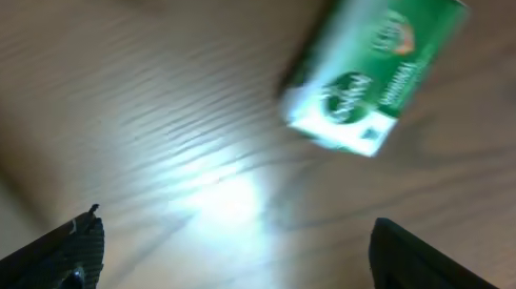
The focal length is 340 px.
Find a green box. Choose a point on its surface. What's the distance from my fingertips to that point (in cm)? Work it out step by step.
Where the fingertips would meet: at (232, 244), depth ≈ 9.5 cm
Green box: at (374, 57), depth ≈ 16.2 cm
Forward = object depth - fingertip depth = 16.2 - 9.5 = 6.7 cm
Right of the fingertips ≈ 6.7 cm
Down from the fingertips ≈ -6.4 cm
Distance = sqrt(forward^2 + right^2 + down^2) = sqrt(6.7^2 + 6.7^2 + (-6.4)^2) = 11.4 cm
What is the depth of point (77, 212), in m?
0.206
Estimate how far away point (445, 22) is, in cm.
16.1
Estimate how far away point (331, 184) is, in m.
0.219
